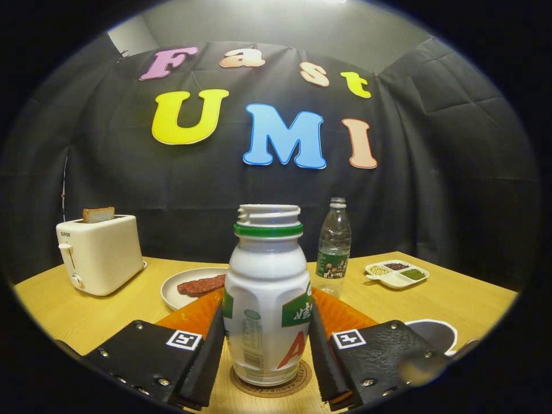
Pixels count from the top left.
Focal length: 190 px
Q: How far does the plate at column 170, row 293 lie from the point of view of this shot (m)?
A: Roughly 0.269 m
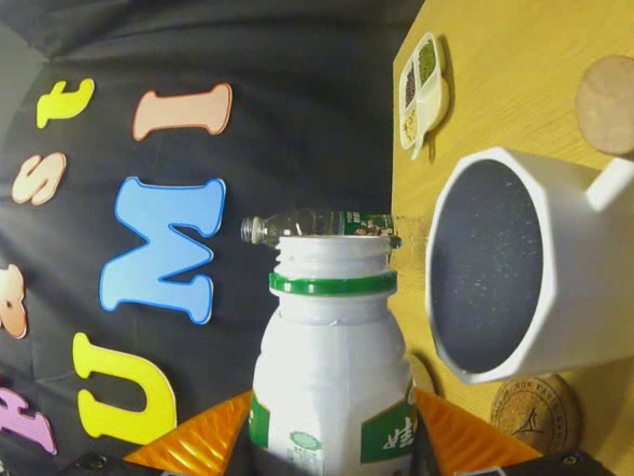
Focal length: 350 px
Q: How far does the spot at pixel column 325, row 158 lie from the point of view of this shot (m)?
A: Roughly 0.743 m
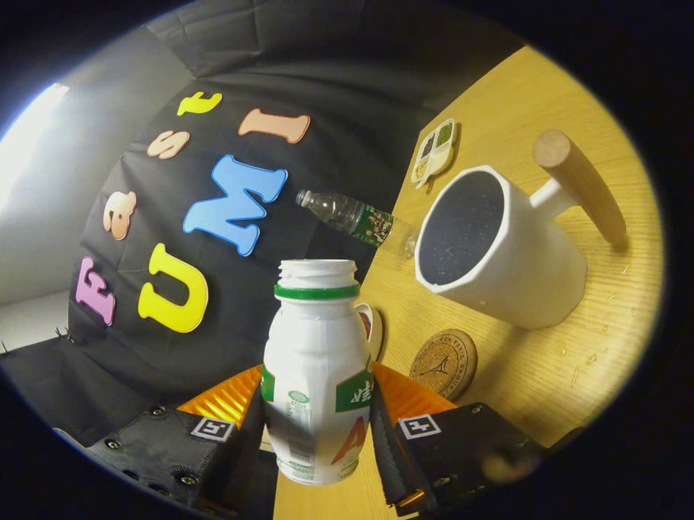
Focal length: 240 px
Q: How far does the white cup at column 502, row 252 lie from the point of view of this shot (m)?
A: Roughly 0.077 m
